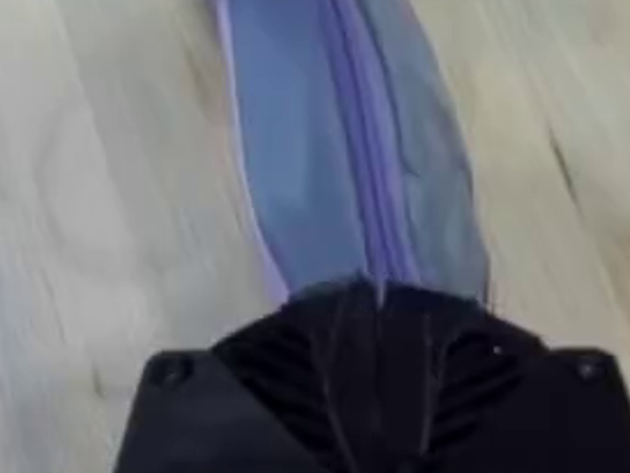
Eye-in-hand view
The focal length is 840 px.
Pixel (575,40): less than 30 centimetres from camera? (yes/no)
no
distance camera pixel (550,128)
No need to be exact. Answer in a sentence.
I'd say 35 centimetres.
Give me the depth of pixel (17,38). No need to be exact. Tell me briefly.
Looks like 39 centimetres.
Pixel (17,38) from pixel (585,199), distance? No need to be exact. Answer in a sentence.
That's roughly 26 centimetres.
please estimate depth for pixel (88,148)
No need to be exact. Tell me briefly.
Roughly 37 centimetres.
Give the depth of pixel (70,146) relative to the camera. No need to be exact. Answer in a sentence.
Pixel (70,146) sits about 37 centimetres away.
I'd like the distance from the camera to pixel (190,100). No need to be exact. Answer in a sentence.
It's 37 centimetres away.
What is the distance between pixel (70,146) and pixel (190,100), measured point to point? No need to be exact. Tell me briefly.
Just about 6 centimetres.
